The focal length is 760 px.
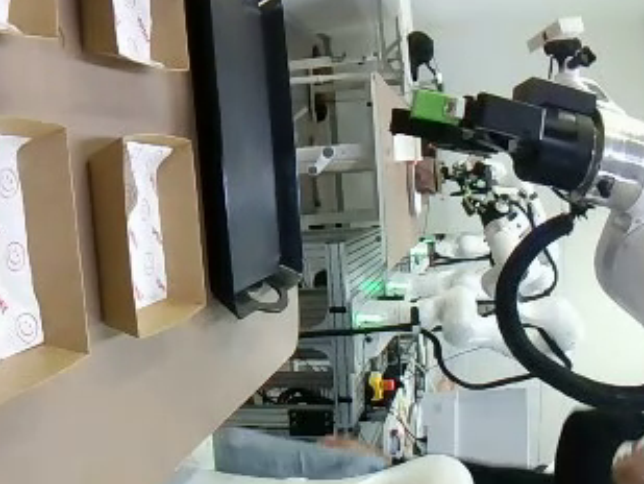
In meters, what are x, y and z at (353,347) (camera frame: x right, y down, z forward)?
(0.111, 0.363, 2.609)

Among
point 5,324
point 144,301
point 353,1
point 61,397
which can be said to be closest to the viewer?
point 5,324

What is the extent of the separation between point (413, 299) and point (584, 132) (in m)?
2.333

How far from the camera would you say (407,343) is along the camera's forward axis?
2965 millimetres

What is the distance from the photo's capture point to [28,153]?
0.428m

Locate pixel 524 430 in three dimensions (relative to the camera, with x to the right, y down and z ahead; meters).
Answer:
(0.846, 0.757, 2.976)

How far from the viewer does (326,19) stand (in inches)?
164.76

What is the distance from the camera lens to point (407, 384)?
9.755 ft

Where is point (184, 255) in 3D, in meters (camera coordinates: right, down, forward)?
(-0.121, 0.011, 0.659)

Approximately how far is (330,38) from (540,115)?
379.0 cm

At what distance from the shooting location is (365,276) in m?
2.765

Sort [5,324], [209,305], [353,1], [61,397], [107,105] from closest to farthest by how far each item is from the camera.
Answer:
[5,324], [61,397], [107,105], [209,305], [353,1]

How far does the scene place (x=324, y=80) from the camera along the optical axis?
4006 millimetres

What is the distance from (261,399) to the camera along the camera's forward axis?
108.81 inches

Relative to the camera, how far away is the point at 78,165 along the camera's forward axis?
0.499m

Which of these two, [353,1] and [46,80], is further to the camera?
[353,1]

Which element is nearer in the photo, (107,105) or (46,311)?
(46,311)

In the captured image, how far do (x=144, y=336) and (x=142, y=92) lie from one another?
201mm

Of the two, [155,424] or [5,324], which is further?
[155,424]

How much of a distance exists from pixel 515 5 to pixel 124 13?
4.066m

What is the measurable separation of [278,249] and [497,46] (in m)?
3.927

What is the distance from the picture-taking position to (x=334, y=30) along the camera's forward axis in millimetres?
4193

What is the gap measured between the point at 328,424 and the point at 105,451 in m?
2.228
